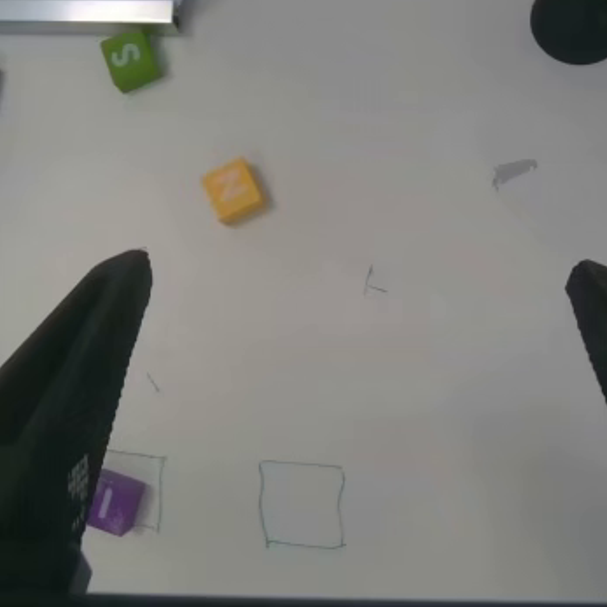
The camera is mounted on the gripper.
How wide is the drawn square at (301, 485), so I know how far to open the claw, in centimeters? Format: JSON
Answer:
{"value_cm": 4.7}
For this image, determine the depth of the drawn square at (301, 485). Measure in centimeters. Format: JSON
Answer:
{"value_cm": 33.4}
